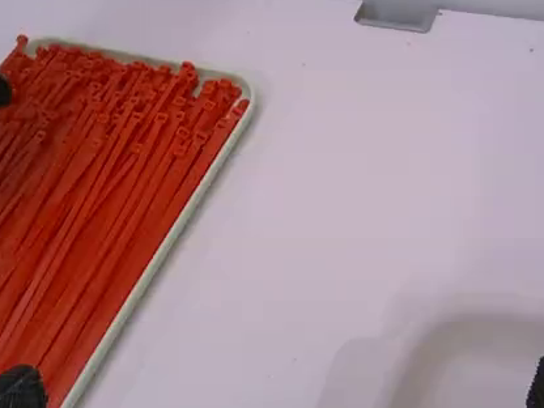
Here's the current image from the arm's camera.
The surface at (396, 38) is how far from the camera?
40.9cm
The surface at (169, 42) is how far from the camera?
46.4cm
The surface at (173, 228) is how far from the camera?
33.6cm
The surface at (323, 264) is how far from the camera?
31.2cm
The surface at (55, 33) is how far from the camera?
51.1cm
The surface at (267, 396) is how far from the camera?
27.7cm
